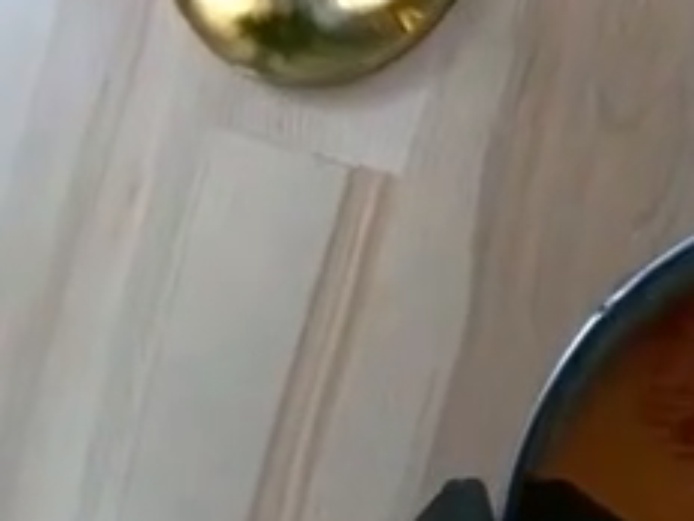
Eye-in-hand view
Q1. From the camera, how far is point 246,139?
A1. 0.199 metres

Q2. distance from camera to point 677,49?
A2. 0.171 metres

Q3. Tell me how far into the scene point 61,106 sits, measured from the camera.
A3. 0.215 metres

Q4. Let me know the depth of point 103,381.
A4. 0.207 metres

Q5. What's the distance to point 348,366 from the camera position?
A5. 0.188 metres

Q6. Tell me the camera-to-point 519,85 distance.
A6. 0.181 metres

